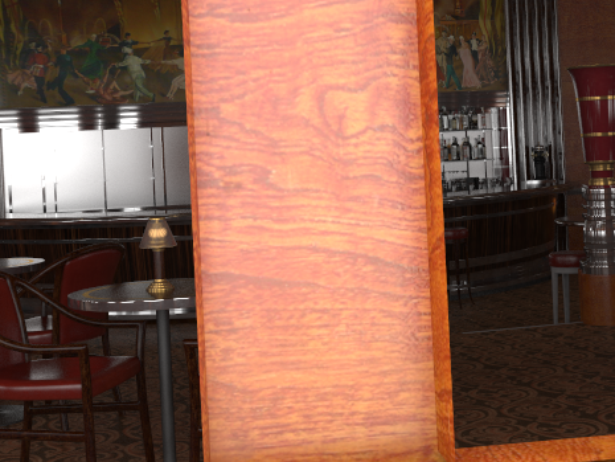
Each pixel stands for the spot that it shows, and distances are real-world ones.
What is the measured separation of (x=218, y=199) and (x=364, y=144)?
0.28 meters

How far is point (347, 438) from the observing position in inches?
86.3

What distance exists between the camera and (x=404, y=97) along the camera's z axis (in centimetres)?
215

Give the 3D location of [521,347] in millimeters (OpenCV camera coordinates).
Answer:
(1222, 662, 6685)

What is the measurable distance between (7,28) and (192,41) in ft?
39.4

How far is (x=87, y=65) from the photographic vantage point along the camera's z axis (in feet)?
45.0

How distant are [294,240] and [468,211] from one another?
394 inches

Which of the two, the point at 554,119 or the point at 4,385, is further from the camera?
the point at 554,119

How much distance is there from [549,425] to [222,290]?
301 cm

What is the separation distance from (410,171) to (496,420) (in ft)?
9.98

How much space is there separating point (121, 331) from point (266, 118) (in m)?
9.09

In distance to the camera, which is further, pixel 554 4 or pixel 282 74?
pixel 554 4

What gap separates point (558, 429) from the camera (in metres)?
4.78

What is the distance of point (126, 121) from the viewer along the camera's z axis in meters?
13.8

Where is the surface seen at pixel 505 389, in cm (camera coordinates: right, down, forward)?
(94, 75, 559)

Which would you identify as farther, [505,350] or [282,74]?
[505,350]

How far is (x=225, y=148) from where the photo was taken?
84.3 inches

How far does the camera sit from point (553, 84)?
14559mm

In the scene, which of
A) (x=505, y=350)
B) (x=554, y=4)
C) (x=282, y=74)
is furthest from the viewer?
(x=554, y=4)

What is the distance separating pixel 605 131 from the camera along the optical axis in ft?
23.6

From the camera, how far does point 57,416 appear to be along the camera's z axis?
5634 mm

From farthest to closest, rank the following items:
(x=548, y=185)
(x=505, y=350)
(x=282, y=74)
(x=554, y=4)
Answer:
1. (x=554, y=4)
2. (x=548, y=185)
3. (x=505, y=350)
4. (x=282, y=74)

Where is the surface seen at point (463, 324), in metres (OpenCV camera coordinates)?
(1.36, 0.81, 10.21)
